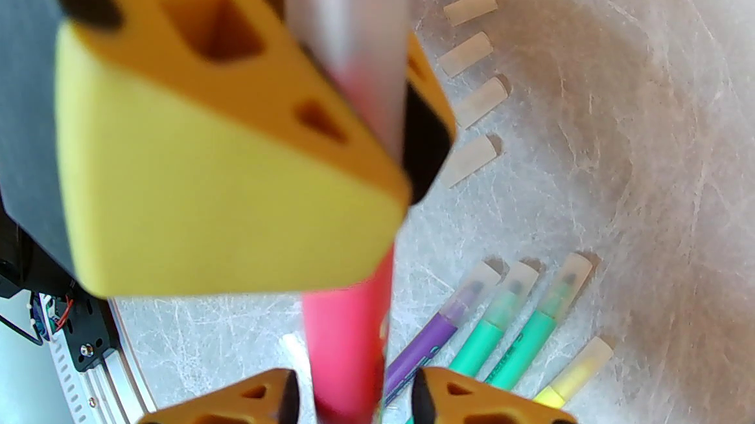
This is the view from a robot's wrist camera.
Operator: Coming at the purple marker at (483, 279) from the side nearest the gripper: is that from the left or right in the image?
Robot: left
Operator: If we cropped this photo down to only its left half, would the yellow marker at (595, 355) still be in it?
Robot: no
